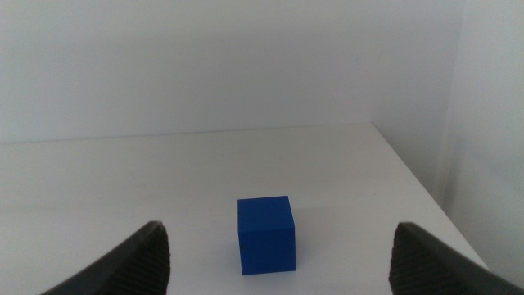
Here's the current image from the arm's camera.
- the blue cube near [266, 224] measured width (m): 0.048
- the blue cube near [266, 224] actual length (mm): 68
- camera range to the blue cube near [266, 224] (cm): 31.9
